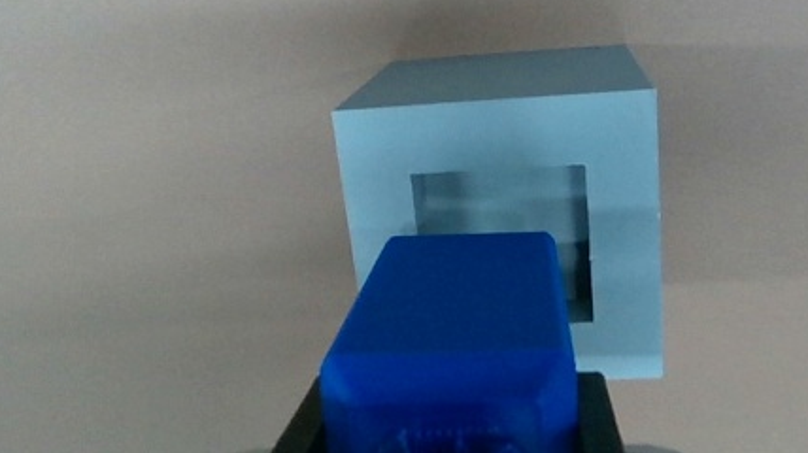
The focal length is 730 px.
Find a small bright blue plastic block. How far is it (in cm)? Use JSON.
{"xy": [450, 376], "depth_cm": 12.8}
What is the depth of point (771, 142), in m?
0.282
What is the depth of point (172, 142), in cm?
29.3
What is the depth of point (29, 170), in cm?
29.9
